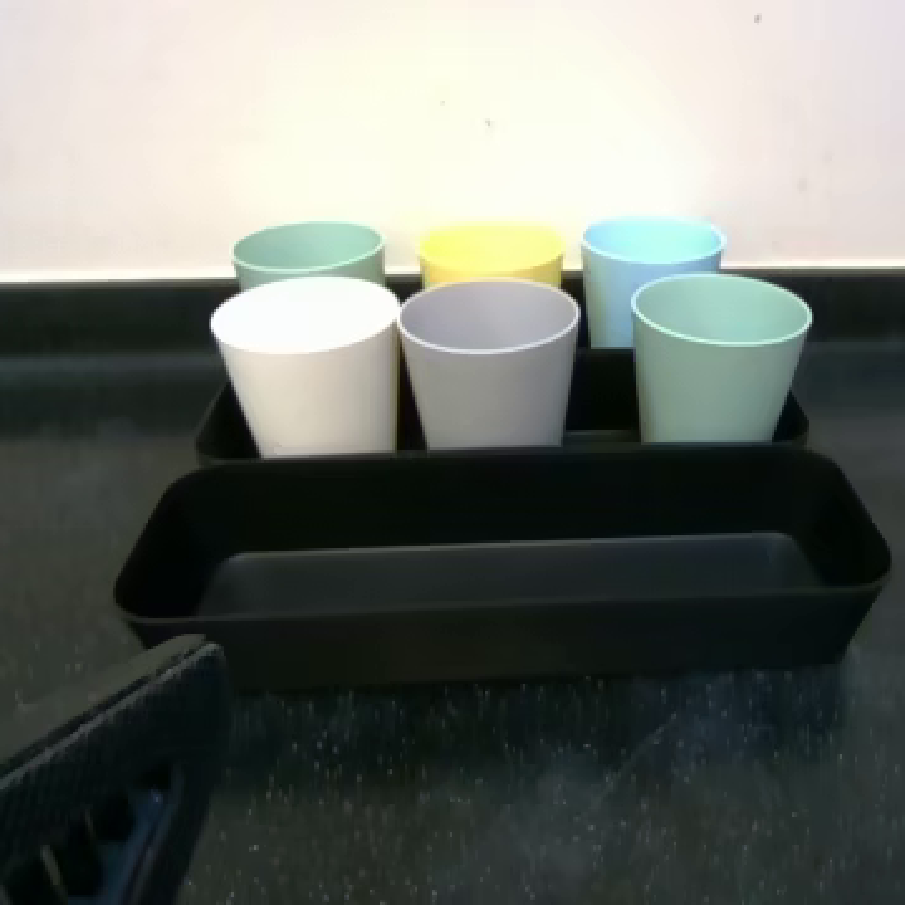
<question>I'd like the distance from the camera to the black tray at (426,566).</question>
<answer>About 33.1 cm.</answer>
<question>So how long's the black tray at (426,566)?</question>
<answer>Roughly 25.8 cm.</answer>
